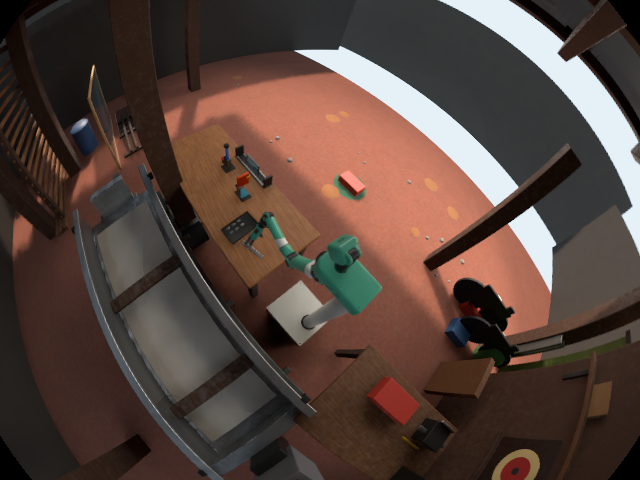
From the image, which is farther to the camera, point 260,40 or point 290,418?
point 260,40

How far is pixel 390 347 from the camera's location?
8.185 ft

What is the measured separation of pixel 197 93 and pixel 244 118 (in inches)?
66.99

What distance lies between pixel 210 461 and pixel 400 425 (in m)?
1.534

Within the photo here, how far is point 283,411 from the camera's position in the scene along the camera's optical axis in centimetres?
132.1

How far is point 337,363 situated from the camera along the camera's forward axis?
227.6 centimetres

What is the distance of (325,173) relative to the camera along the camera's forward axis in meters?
3.505

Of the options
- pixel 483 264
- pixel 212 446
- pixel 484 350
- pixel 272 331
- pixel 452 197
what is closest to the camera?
pixel 212 446

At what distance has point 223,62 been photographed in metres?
4.845

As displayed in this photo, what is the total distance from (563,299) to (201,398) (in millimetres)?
7858

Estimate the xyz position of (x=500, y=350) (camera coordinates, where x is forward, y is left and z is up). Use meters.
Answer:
(2.264, -2.625, -1.607)

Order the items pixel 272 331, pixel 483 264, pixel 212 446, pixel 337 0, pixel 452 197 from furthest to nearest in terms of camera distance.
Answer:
pixel 337 0 → pixel 452 197 → pixel 483 264 → pixel 272 331 → pixel 212 446

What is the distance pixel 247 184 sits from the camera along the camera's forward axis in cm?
210.9

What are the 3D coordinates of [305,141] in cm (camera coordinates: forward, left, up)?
(376.3, 25.8, 175.5)

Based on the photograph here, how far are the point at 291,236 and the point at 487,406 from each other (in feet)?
9.388

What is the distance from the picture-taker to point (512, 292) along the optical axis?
3520 mm

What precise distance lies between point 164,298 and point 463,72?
9.893 m

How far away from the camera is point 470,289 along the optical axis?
108.47 inches

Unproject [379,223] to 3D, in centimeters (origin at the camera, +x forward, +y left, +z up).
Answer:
(331.4, -89.5, 24.8)

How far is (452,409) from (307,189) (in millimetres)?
3669

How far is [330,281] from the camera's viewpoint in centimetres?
100.4

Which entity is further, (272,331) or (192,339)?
(272,331)

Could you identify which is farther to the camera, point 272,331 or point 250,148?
point 250,148
